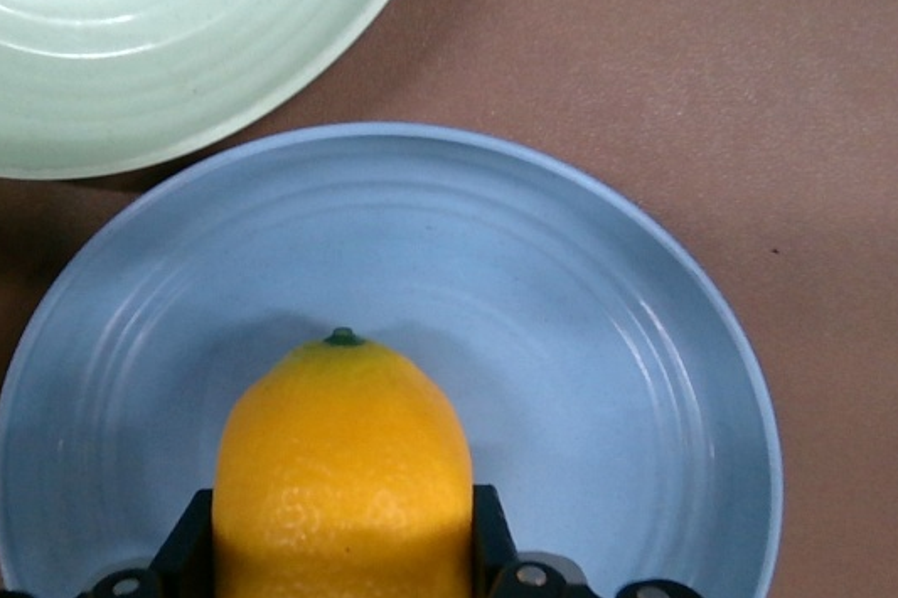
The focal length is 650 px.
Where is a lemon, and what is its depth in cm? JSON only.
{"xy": [344, 491], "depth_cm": 12.4}
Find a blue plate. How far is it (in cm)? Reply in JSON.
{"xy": [595, 368], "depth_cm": 17.2}
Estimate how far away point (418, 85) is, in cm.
16.8
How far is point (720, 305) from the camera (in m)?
0.149
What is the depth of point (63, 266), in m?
0.178
